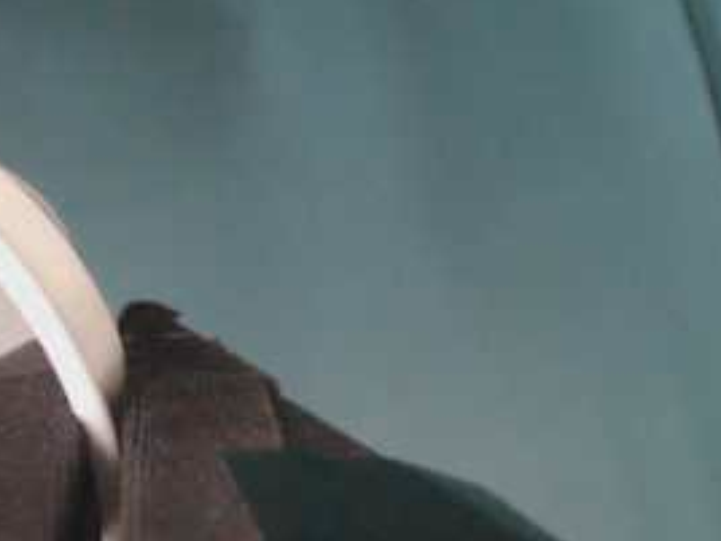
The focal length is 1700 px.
Estimate the real-world distance between the spot at <98, 152> and the spot at <550, 348>.
A: 3.4 centimetres
B: 1.9 centimetres
C: 10.9 centimetres
D: 6.1 centimetres
C
Estimate the real-world distance between the spot at <321, 402> and the spot at <644, 483>.
A: 1.8 centimetres
B: 15.4 centimetres
C: 3.7 centimetres
D: 7.6 centimetres
D
Estimate the real-world distance between the spot at <197, 321> and the spot at <520, 431>.
A: 15.4 centimetres
B: 3.8 centimetres
C: 7.7 centimetres
C
